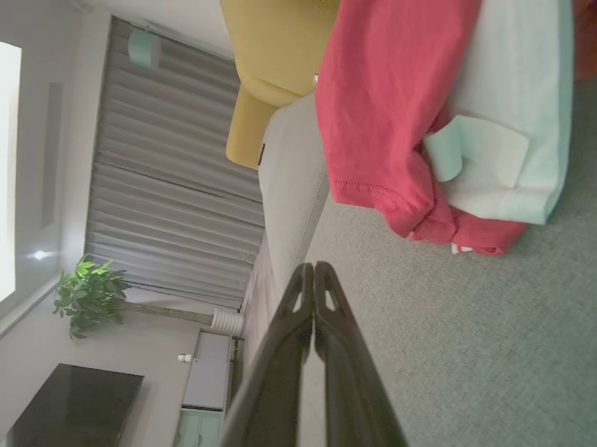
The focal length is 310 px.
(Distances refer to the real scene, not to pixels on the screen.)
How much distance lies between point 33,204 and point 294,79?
3.373 meters

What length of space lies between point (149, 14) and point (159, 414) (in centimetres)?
335.6

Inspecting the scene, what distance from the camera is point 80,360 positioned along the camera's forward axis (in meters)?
2.804

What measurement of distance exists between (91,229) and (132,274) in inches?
29.28

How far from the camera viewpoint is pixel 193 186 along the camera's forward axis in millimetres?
3817

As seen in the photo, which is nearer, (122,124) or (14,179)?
(14,179)

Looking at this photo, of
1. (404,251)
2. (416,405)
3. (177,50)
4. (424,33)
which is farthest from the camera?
(177,50)

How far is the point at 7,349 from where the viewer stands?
8.734 feet

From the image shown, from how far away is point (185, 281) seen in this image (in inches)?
165.25

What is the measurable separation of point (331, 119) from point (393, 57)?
5.7 cm

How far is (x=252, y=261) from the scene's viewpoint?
4210mm

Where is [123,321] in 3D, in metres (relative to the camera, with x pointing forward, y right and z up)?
(3.477, -2.001, -1.120)

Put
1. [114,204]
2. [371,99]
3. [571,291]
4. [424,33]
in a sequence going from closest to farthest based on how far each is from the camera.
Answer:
[571,291], [424,33], [371,99], [114,204]

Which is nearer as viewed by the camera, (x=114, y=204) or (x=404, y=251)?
(x=404, y=251)

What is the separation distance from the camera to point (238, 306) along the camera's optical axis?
4396mm

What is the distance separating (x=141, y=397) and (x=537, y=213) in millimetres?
3331

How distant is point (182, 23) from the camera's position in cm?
250.9

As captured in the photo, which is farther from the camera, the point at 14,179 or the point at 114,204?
the point at 114,204

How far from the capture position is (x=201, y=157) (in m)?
3.735

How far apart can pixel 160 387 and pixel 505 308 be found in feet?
11.058

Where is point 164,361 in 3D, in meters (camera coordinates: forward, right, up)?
(3.094, -1.388, -1.427)

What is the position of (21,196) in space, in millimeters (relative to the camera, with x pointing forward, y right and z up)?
(2970, -2646, 262)

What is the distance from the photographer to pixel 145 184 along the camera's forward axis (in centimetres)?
374.1
